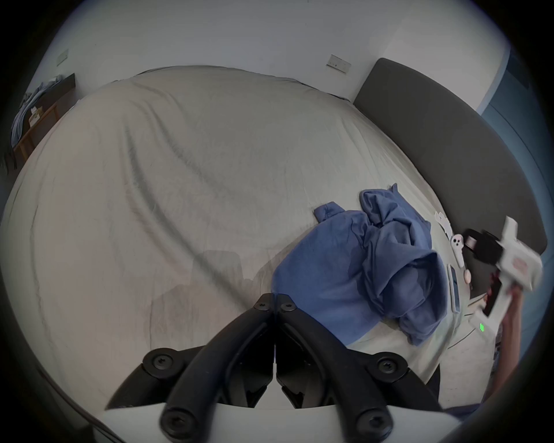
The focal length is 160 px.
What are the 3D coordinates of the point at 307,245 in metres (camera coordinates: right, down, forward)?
(0.037, 0.029, 0.198)

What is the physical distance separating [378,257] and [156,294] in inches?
10.16

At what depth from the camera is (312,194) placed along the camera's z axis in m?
0.269

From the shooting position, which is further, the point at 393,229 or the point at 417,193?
the point at 417,193

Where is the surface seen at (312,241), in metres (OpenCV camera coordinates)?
(0.045, 0.024, 0.204)

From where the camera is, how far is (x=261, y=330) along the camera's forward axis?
0.230ft

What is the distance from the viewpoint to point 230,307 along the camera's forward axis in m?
0.149

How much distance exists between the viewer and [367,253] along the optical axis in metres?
0.200

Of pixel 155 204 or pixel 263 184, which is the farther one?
pixel 263 184

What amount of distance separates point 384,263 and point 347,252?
0.054 m

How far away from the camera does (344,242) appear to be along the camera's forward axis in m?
0.217

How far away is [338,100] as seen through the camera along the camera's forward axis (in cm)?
87.3

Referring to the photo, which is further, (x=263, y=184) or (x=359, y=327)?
(x=263, y=184)

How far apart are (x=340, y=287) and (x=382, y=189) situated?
0.319 metres

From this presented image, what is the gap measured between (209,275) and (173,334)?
0.076 m

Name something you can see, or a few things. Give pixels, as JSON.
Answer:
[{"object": "dark wooden shelf", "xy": [45, 104]}]

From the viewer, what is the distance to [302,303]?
160 millimetres

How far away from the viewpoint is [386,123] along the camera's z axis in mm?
753
